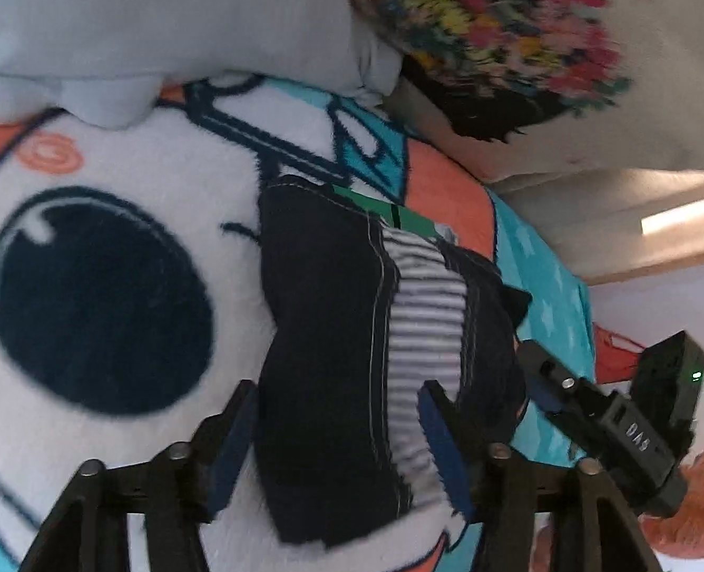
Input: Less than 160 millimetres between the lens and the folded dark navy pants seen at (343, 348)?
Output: yep
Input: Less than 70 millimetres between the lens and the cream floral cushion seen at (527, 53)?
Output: nope
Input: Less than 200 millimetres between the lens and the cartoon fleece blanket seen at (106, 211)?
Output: yep
